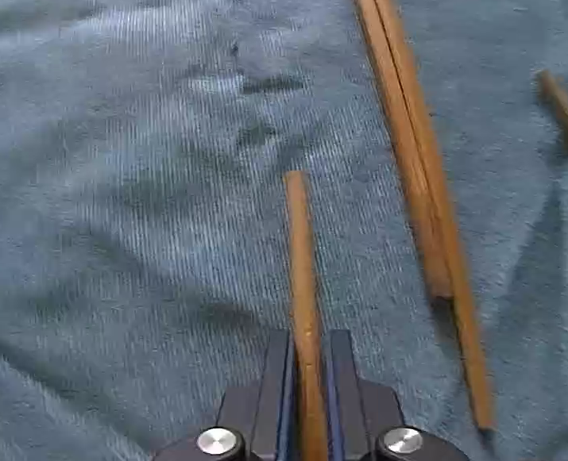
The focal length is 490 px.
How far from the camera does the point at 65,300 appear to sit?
5.00 inches

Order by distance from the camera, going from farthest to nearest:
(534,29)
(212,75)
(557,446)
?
(534,29) → (212,75) → (557,446)

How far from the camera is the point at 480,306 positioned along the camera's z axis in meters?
0.139

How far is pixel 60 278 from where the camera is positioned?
0.424 ft

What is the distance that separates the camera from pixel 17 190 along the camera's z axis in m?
0.137

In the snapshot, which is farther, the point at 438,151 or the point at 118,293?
the point at 438,151

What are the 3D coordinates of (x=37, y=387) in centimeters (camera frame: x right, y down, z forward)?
(-6.8, 4.3, 11.7)

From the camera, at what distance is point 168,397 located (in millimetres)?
121

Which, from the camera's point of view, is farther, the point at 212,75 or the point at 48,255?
the point at 212,75

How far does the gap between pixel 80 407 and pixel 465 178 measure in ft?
0.452

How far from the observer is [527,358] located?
0.440 feet

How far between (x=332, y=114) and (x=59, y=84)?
96 mm

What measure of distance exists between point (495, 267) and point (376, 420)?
0.078 metres

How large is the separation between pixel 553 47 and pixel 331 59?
0.110 meters

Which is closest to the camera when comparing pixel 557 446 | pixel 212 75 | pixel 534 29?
pixel 557 446

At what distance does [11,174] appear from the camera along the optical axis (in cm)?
13.9

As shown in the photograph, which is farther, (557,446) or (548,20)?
(548,20)

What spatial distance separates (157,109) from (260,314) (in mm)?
74

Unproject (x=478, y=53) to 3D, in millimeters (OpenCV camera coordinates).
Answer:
(79, -72, 178)

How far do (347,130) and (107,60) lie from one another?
8.8cm

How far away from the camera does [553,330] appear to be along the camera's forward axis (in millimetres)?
138

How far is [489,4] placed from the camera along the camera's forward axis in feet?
0.627

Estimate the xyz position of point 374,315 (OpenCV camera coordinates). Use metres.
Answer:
(0.025, 0.024, 0.135)
